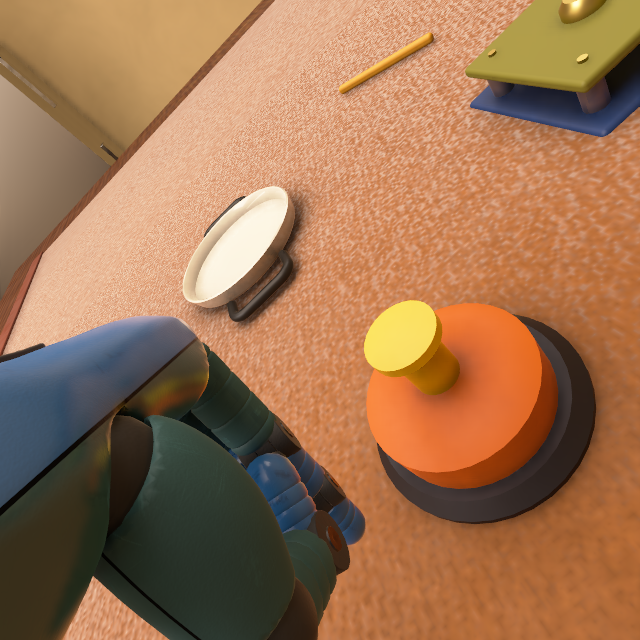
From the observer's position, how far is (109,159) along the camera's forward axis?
2.493m

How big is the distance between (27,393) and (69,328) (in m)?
0.823

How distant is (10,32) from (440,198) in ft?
10.194

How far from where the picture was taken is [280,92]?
0.774 m

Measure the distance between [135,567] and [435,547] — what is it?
16.7 cm

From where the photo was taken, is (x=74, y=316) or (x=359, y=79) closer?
(x=359, y=79)

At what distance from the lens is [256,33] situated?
4.059 feet

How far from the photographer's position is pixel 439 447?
0.192 meters

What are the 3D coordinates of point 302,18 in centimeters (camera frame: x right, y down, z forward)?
(-3.7, -63.7, 98.1)

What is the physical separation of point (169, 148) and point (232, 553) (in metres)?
1.185

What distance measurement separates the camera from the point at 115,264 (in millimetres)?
836

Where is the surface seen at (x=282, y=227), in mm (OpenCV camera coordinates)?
(-36, -89, 444)

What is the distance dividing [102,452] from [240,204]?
50.6 centimetres

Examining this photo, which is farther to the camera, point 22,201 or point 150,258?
point 22,201

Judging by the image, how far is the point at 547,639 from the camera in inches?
6.50

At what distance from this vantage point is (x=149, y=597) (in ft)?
0.252

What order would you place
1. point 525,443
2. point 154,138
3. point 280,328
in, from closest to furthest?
point 525,443, point 280,328, point 154,138

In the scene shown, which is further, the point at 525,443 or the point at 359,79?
the point at 359,79

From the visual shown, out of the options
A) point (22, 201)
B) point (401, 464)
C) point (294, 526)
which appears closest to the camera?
point (294, 526)

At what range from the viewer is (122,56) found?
2.686 metres

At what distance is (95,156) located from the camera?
236.7 centimetres

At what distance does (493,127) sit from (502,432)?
0.855 feet

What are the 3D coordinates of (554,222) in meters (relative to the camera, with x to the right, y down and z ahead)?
(0.134, -0.056, 0.265)
